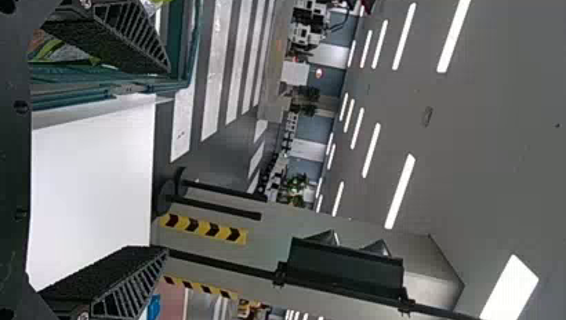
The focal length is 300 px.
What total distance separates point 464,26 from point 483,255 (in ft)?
8.782

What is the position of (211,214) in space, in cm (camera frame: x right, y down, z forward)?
(-68.1, 52.2, 286.1)

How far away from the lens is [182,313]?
12.293 ft

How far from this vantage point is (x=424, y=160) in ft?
12.546

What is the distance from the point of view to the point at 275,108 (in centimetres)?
685.8

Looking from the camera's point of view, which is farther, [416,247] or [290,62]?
[290,62]

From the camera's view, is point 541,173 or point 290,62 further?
point 290,62

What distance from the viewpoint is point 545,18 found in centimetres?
226.3

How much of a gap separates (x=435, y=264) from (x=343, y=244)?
852 millimetres

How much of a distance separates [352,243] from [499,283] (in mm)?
1158

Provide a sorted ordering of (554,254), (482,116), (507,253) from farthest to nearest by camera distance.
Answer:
1. (482,116)
2. (507,253)
3. (554,254)

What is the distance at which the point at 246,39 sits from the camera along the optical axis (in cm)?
437.5

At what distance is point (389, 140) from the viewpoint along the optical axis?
5.472 metres

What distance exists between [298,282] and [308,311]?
1190 millimetres

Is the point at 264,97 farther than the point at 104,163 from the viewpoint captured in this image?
Yes

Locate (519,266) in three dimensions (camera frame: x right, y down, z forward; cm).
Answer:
(156.6, 70.9, 197.0)

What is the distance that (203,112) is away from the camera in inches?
128.01

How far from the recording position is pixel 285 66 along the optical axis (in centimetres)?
850.3

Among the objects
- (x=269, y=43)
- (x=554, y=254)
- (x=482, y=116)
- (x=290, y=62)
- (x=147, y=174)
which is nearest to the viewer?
(x=147, y=174)

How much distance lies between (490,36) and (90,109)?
3.597 m

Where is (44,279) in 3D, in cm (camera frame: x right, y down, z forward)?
(-37.2, 18.7, 46.1)

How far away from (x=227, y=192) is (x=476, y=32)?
3.160 metres

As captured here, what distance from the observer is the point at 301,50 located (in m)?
10.093
